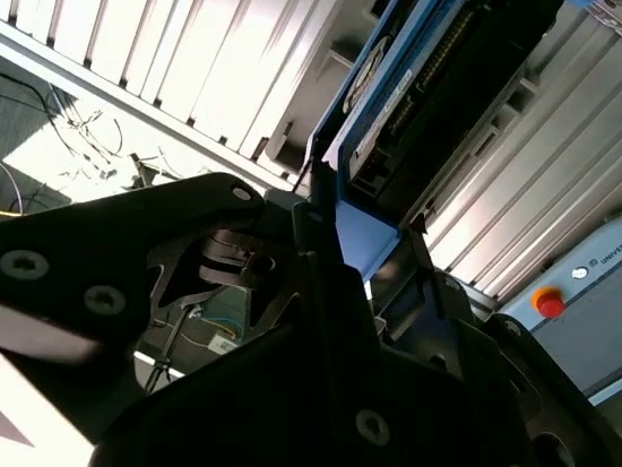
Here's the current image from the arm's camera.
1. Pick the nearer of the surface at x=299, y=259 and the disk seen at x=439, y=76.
The surface at x=299, y=259 is in front.
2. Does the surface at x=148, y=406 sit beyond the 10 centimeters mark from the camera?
No
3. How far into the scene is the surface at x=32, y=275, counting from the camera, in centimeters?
It's roughly 6.7 centimeters from the lens.
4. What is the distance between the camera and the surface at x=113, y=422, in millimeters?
Roughly 61 millimeters from the viewpoint.
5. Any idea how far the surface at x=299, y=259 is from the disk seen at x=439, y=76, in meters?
About 0.068 meters apart.
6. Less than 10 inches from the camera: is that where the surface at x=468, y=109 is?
Yes
